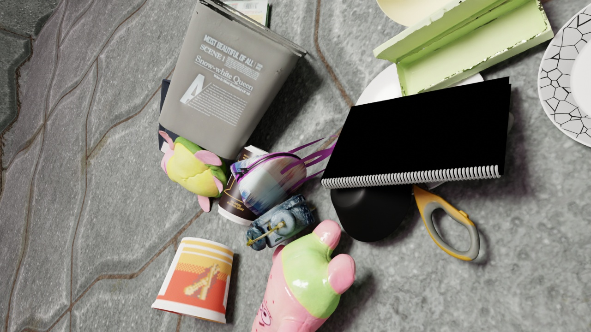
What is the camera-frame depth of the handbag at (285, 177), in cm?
64.5
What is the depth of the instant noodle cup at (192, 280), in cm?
73.0
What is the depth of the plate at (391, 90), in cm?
58.3
